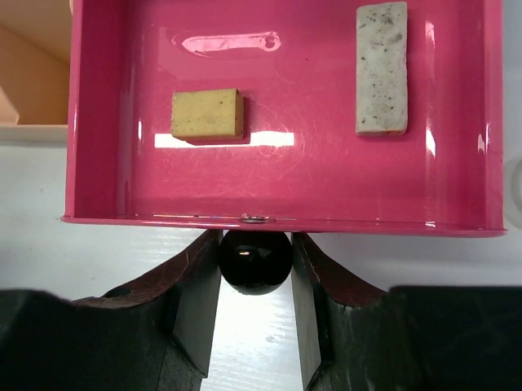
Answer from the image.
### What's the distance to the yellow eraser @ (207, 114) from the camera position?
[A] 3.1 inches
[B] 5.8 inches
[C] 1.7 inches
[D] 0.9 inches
B

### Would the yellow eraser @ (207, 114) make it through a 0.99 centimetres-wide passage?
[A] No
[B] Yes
A

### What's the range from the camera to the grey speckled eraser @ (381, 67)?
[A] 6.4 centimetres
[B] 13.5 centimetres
B

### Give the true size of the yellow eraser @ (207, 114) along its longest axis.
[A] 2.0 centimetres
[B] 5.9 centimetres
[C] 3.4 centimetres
C

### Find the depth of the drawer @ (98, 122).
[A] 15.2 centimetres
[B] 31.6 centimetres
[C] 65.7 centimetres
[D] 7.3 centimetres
A

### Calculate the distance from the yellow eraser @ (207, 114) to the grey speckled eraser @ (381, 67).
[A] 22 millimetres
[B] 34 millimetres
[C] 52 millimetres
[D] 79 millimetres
D

